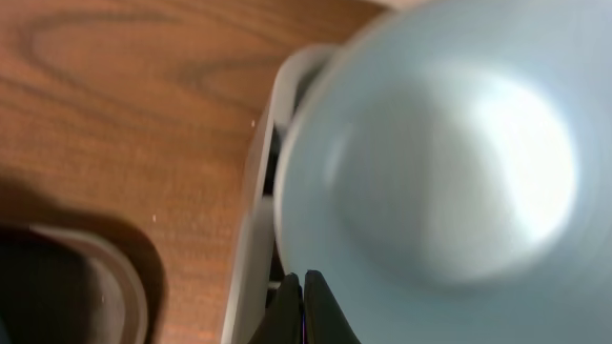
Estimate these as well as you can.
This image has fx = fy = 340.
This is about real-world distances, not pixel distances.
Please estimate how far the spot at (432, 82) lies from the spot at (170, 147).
Roughly 16.4 centimetres.
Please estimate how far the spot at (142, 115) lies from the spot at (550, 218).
Roughly 22.8 centimetres.
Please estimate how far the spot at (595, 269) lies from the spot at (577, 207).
Roughly 2.3 centimetres.
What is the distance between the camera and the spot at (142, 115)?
Roughly 22.1 centimetres.
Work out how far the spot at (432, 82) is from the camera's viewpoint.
Roughly 12.8 centimetres.
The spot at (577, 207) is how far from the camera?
Roughly 13.3 centimetres.
